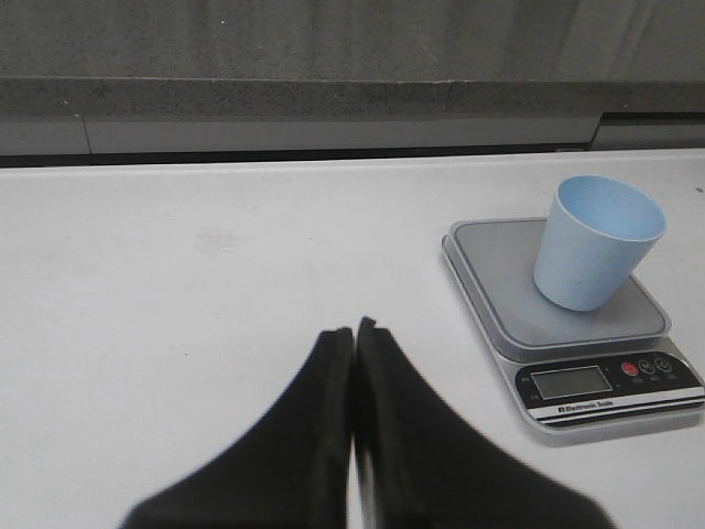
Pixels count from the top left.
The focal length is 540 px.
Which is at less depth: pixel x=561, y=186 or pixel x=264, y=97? pixel x=561, y=186
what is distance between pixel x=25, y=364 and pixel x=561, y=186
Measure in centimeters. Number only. 39.1
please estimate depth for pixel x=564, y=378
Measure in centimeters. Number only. 38.7
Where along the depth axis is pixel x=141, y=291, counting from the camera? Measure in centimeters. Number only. 42.6
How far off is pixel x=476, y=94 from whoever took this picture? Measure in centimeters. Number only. 56.4
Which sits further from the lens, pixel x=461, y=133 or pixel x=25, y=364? pixel x=461, y=133
